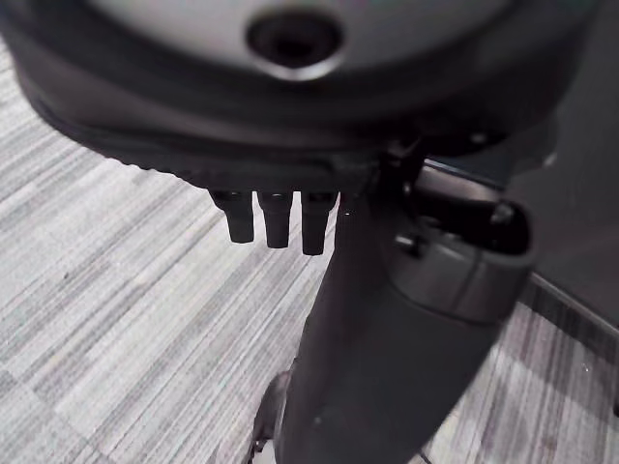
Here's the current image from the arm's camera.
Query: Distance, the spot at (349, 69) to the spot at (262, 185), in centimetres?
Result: 4.0 centimetres
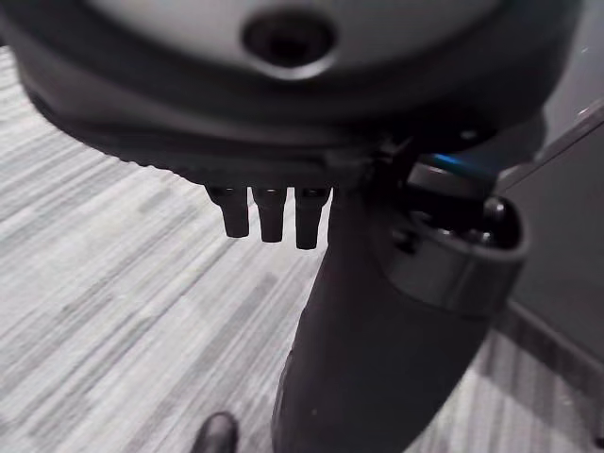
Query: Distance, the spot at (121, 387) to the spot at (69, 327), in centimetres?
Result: 14.6 centimetres
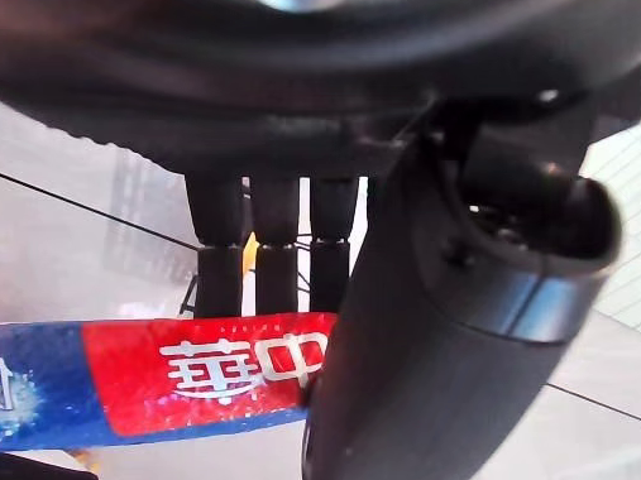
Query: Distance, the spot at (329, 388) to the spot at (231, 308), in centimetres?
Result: 6.4 centimetres
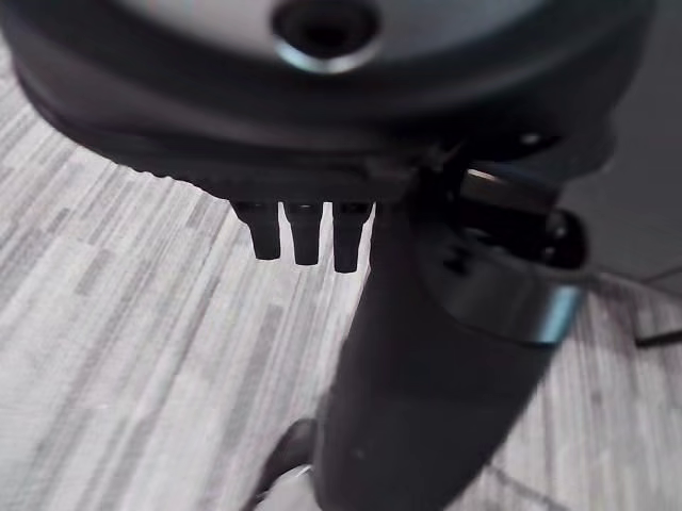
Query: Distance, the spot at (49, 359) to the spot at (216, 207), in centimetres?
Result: 38.5 centimetres
